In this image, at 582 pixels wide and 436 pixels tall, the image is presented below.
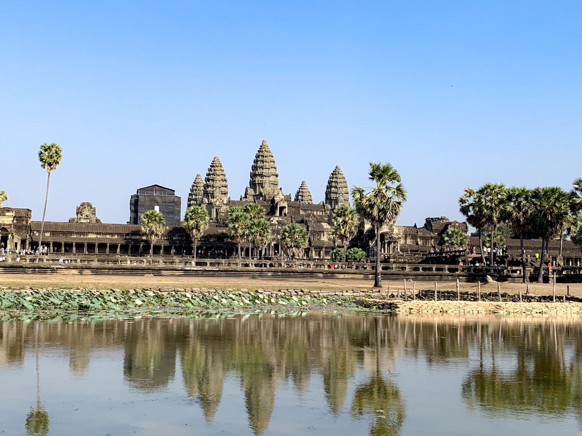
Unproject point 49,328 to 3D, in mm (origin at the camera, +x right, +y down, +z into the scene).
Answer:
(-10291, 4722, 29338)

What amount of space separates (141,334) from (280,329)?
680 cm

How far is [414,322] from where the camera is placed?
37622mm

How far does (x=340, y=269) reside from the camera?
75893mm

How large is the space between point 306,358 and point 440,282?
1817 inches

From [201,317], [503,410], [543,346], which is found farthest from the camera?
[201,317]

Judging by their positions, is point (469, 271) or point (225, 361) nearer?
point (225, 361)

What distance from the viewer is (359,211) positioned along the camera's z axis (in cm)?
6048

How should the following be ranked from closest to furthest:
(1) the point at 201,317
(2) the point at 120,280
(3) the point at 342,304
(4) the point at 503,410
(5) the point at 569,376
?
1. (4) the point at 503,410
2. (5) the point at 569,376
3. (1) the point at 201,317
4. (3) the point at 342,304
5. (2) the point at 120,280

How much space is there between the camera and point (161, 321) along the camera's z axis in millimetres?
33448

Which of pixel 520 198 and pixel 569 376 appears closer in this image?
pixel 569 376

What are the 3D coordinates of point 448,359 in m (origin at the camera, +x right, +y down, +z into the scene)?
(5.50, 4.95, 24.52)

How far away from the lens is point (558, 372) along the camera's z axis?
22.3m

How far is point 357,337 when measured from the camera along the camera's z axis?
3014 cm

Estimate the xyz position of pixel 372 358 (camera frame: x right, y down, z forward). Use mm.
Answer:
(2824, 4891, 24299)

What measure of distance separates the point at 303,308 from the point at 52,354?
22.7 m

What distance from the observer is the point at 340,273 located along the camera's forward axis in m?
73.6

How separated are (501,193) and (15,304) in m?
52.1

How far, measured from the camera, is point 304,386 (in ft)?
62.5

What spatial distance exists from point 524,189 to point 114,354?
2255 inches

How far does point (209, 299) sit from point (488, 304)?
694 inches

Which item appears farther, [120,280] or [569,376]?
[120,280]

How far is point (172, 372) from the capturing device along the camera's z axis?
20339 mm
